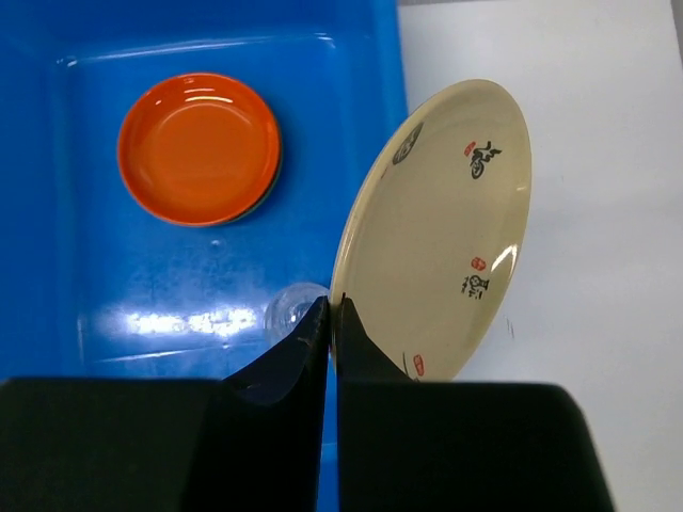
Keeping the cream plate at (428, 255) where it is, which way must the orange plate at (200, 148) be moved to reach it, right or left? right
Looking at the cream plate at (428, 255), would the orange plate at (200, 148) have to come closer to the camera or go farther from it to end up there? closer
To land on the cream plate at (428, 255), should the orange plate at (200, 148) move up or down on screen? down
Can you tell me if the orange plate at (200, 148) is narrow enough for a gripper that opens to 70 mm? No
